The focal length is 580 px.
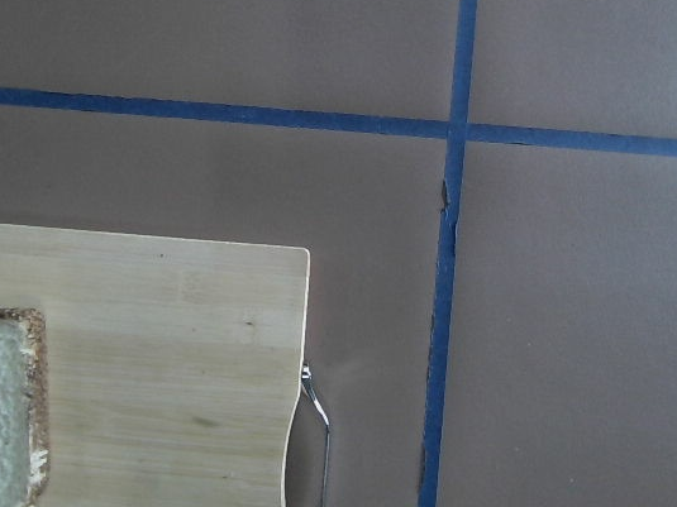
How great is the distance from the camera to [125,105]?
335mm

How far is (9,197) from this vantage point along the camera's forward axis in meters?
0.334

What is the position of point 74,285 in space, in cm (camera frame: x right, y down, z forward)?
(-14.6, 1.7, 32.0)

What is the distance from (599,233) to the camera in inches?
13.24

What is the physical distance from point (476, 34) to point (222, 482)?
0.946 feet

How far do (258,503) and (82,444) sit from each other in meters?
0.100

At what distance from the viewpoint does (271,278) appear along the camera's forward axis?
322mm

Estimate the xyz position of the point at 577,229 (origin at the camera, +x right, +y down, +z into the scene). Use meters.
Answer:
(0.136, -0.014, 0.336)

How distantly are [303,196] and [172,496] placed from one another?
17.9 centimetres

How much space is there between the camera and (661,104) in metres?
0.337

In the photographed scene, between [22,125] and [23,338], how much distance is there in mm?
123

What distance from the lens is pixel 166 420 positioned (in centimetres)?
31.7

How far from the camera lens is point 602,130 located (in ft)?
1.105

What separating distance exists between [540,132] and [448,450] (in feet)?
0.620

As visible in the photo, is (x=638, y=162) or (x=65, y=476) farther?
(x=638, y=162)

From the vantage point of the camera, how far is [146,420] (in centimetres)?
31.7

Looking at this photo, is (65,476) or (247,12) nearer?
(65,476)

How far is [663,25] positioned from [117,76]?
317mm

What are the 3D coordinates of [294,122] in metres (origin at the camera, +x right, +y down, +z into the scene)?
(-0.026, -0.076, 0.336)

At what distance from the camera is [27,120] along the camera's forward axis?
0.335 metres
